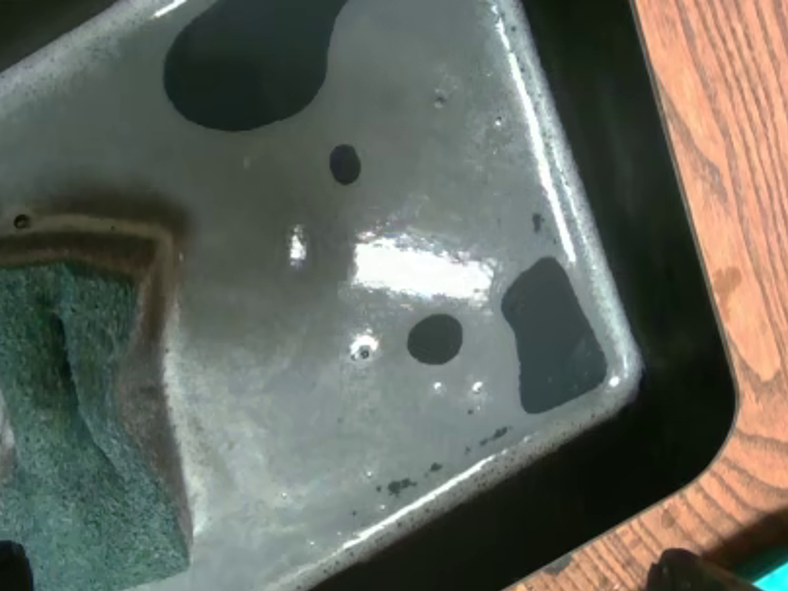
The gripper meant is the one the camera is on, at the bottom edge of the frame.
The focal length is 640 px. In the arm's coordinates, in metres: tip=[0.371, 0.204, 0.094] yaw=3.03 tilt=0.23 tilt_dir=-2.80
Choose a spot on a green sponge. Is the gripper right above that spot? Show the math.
Green sponge: at (39, 320)
Where the gripper would land: (270, 358)
Offset right in the image ≈ -0.051 m
Offset up in the image ≈ 0.023 m
Image right, in the arm's axes = (cos(yaw), sin(yaw)) = (cos(3.03), sin(3.03)) = (-0.994, 0.111)
Image up, in the arm's axes = (-sin(yaw), cos(yaw)) = (-0.111, -0.994)
Move = offset right * image right + offset up * image up = -0.051 * (-0.994, 0.111) + 0.023 * (-0.111, -0.994) = (0.048, -0.029) m
Target = tip + move = (0.371, 0.204) + (0.048, -0.029) = (0.419, 0.175) m
Length of the move = sqrt(0.048^2 + (-0.029)^2) = 0.056 m
Lined up (within 0.02 m)? 0.056 >= 0.02, so no
